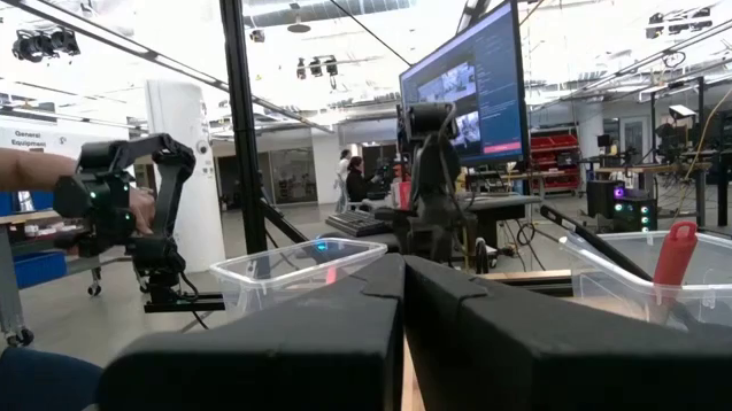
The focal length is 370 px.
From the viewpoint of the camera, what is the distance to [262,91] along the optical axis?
16.803 ft

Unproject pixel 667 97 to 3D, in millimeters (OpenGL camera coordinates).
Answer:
(3957, 1428, -4867)

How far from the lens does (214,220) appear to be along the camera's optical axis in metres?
4.44

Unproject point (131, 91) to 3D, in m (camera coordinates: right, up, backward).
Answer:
(-3.054, 1.491, -4.817)

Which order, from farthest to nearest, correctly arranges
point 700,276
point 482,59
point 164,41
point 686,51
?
1. point 686,51
2. point 164,41
3. point 482,59
4. point 700,276

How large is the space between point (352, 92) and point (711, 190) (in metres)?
4.69

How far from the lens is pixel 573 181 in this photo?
214.80 inches

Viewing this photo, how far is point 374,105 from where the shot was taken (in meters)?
5.32

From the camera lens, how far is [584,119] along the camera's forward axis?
530.2 cm

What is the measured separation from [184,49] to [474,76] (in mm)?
4089

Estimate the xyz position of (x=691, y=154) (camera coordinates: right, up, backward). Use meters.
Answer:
(3.739, 0.588, -4.257)

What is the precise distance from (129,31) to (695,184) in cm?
671.3

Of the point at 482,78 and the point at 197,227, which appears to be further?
the point at 197,227

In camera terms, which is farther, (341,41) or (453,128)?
(341,41)

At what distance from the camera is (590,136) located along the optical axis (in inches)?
209.01

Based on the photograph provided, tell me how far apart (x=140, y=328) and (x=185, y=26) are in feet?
10.13

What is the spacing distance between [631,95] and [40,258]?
7083 millimetres

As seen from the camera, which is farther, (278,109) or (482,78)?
(278,109)

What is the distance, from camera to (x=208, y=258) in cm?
435.4

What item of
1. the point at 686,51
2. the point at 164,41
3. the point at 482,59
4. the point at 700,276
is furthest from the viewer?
the point at 686,51

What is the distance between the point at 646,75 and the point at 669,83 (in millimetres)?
287

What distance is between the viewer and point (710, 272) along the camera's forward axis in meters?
0.51

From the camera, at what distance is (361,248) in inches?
27.16
